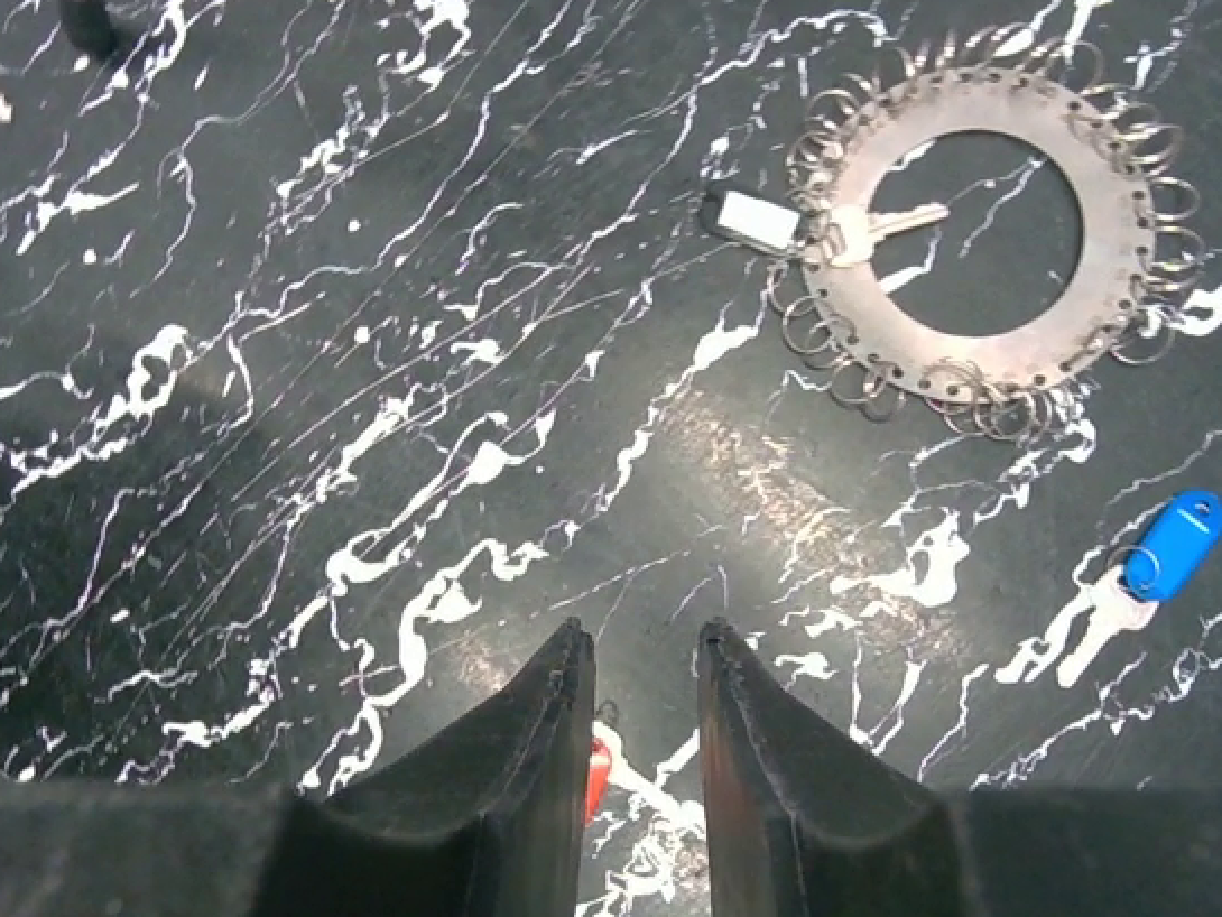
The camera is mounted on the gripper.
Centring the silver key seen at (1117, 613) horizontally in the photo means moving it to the left.
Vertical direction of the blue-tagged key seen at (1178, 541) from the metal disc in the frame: down
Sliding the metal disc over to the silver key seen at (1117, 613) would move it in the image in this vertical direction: down.
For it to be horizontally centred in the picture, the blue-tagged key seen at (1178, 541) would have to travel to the left.
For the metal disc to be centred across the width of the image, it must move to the left.
